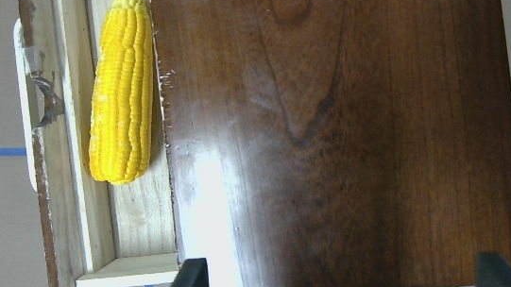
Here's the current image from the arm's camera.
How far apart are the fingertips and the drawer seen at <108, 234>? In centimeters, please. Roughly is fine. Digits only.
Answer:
33
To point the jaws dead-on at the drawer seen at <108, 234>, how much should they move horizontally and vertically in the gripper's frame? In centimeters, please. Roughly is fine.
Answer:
20 to the left / 9 down
